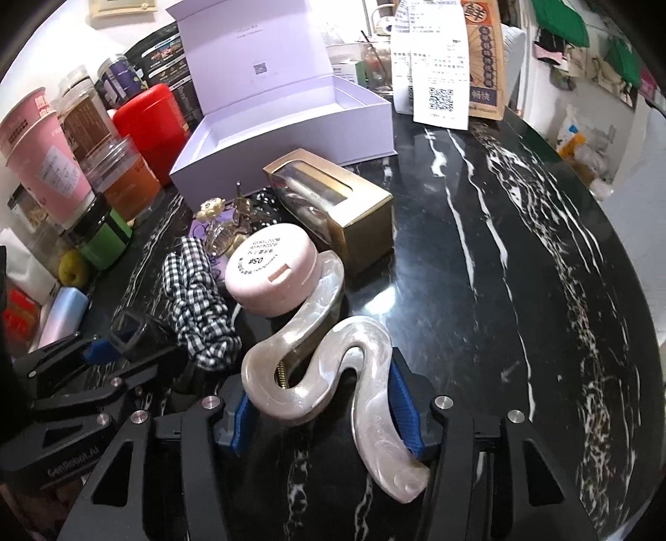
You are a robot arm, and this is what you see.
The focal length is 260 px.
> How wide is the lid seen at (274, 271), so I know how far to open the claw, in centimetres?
About 4.6 cm across.
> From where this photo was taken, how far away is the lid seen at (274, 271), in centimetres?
Close to 11.1 cm.
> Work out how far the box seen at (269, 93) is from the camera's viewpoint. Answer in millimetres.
Estimated at 316 mm.
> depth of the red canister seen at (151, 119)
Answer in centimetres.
Around 22.7 cm.
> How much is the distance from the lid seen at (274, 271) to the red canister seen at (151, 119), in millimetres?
They're about 324 mm apart.
